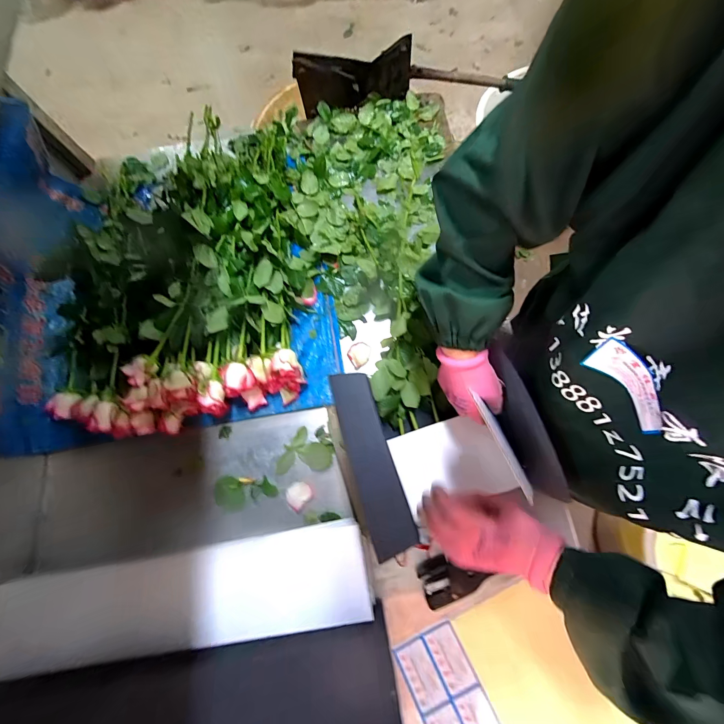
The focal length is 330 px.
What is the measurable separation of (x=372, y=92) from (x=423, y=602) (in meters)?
1.030

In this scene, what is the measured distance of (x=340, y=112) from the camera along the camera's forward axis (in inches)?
30.43

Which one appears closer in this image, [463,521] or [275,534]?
[463,521]

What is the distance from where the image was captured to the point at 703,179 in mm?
175

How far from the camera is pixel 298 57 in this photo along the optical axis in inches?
26.69

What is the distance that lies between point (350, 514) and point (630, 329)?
1.483ft

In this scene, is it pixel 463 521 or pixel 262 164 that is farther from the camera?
pixel 262 164

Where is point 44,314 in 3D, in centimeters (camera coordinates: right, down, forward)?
(-63.6, -9.6, 65.1)

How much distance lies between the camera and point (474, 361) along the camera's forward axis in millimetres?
389

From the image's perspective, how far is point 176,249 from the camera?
607 millimetres

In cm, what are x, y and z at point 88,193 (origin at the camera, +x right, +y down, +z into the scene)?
(-63.6, -39.3, 75.8)

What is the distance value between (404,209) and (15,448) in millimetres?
839

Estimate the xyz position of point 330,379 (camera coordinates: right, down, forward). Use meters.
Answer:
(-0.057, 0.032, 0.594)

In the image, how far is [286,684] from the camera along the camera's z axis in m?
0.480

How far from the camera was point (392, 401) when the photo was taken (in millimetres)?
510

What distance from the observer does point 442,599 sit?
481 mm

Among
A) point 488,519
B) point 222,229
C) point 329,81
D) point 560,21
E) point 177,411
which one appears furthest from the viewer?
point 329,81

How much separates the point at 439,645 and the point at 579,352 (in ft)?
1.554

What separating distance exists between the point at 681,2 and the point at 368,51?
106.79 inches

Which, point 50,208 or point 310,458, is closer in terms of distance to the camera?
point 310,458

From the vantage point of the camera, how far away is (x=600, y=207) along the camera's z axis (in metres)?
0.246

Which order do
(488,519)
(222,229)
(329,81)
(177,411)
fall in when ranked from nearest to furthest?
1. (488,519)
2. (177,411)
3. (222,229)
4. (329,81)

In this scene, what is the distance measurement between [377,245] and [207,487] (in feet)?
1.819
